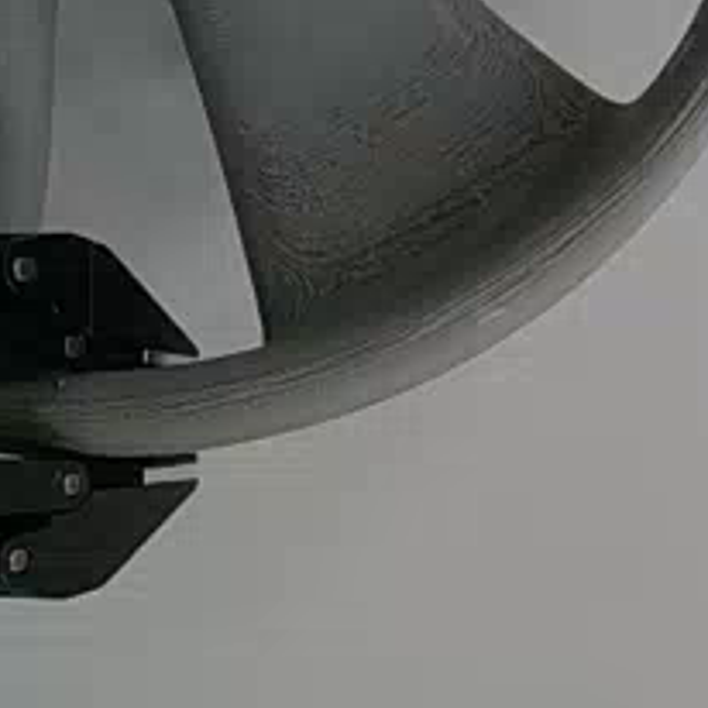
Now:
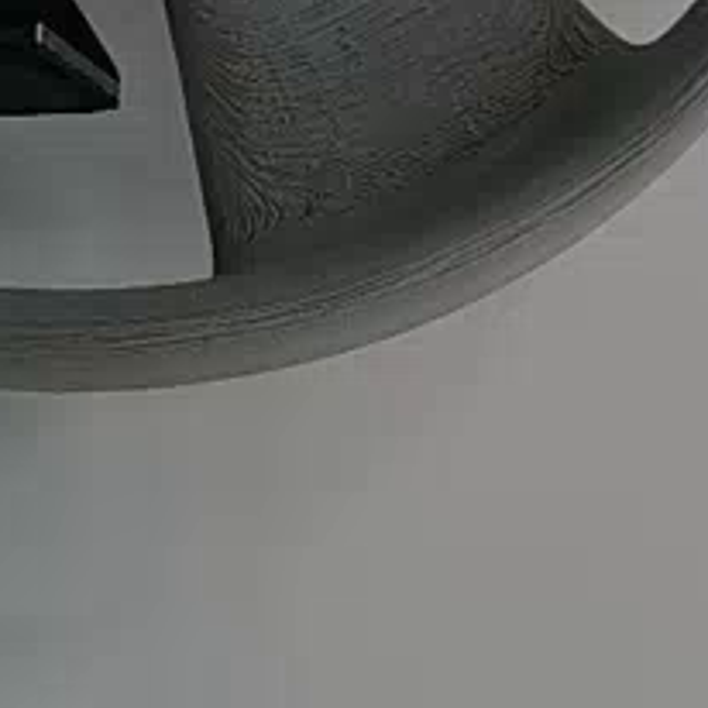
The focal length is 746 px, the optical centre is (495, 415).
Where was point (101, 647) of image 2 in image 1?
[158, 596]
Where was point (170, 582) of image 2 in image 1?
[212, 552]
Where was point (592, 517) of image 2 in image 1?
[545, 532]
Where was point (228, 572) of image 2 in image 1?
[256, 548]
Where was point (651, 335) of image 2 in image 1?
[603, 389]
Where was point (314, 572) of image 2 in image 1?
[321, 554]
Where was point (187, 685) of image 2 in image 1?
[219, 632]
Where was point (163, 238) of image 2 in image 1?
[226, 290]
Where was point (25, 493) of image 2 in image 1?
hidden
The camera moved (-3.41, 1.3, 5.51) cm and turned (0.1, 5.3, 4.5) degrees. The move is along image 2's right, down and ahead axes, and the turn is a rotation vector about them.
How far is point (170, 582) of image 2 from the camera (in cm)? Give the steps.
In image 1: (212, 552)
Lens distortion: small
With the camera's turn undone = (212, 552) rotated by (-0.1, -5.3, -4.5) degrees = (142, 584)
Disparity in x = 142 - 170 = -28 px
Pixels from centre = 142 - 495 = -353 px
Depth = (focal length * move right - pixels from centre * move ahead) / disparity = (746 * (-3.41) - (-353) * 5.51) / (-28) = (-2543.86 - (-1945.03)) / (-28) = -598.83 / (-28) = 21.4 cm
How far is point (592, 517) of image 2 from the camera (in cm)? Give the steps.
In image 1: (545, 532)
Lens distortion: small
With the camera's turn undone = (545, 532) rotated by (-0.1, -5.3, -4.5) degrees = (485, 531)
Disparity in x = 485 - 592 = -107 px
Pixels from centre = 485 - 495 = -10 px
Depth = (focal length * move right - pixels from centre * move ahead) / disparity = (746 * (-3.41) - (-10) * 5.51) / (-107) = (-2543.86 - (-55.1)) / (-107) = -2488.76 / (-107) = 23.3 cm
